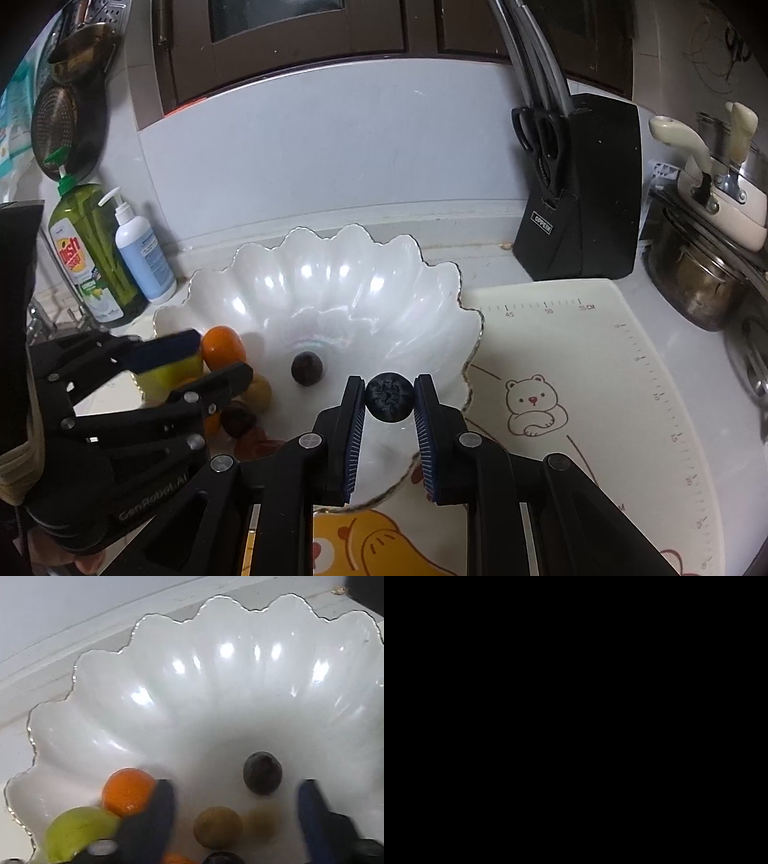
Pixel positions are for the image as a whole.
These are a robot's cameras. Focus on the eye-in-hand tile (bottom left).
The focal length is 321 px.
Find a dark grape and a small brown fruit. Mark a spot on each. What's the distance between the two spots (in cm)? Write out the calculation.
Dark grape: pixel (263, 773), depth ≈ 19.7 cm
Small brown fruit: pixel (218, 826), depth ≈ 17.3 cm
Difference in the image plane ≈ 3.8 cm
Depth difference = 19.7 - 17.3 = 2.4 cm
Straight-line distance = sqrt(difference in the image plane^2 + depth difference^2) = sqrt(3.8^2 + 2.4^2) = 4.5 cm
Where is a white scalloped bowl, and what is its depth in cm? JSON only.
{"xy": [239, 675], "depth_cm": 26.8}
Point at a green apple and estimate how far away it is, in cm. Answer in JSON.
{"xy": [78, 830], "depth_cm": 13.0}
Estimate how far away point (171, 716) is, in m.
0.26
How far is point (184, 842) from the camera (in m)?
0.19
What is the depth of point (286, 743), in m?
0.24
